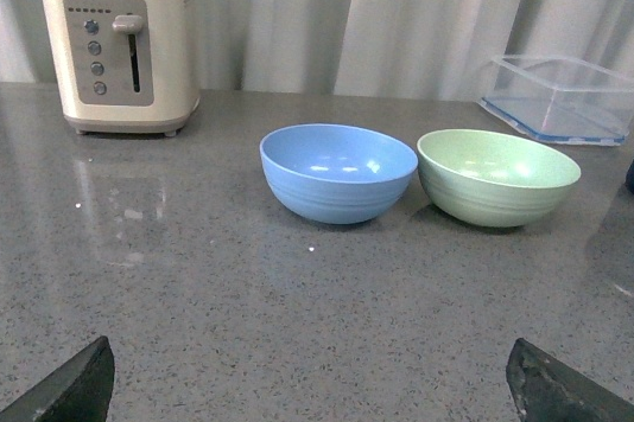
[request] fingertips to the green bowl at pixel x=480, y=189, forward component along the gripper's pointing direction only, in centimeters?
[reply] 27.0
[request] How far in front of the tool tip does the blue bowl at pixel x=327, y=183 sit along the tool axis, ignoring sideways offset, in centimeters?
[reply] 25.5
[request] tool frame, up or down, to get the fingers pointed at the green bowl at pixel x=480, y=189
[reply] down
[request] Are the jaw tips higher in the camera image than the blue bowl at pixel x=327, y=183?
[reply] no
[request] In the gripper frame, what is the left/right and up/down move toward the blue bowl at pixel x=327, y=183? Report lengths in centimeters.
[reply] 4.0 right, then 6.0 down
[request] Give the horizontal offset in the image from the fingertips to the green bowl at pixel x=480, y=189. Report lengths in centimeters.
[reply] 16.3 right
